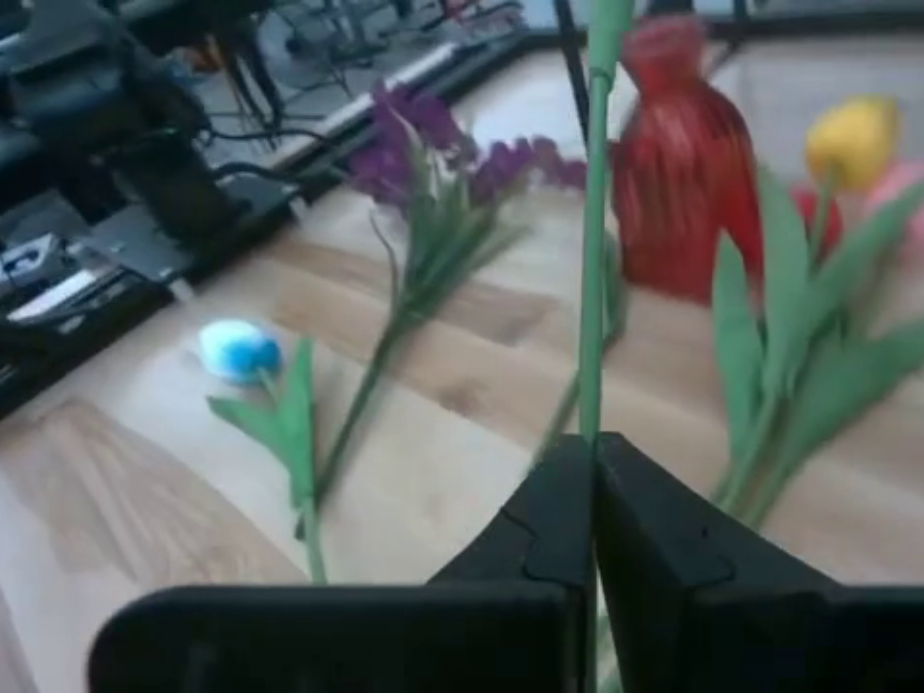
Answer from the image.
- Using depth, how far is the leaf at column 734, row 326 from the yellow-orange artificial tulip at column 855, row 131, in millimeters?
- approximately 100 mm
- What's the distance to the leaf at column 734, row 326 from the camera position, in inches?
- approximately 9.3 in
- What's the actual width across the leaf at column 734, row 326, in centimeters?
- approximately 1.7 cm
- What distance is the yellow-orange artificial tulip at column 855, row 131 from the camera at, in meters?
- approximately 0.254 m
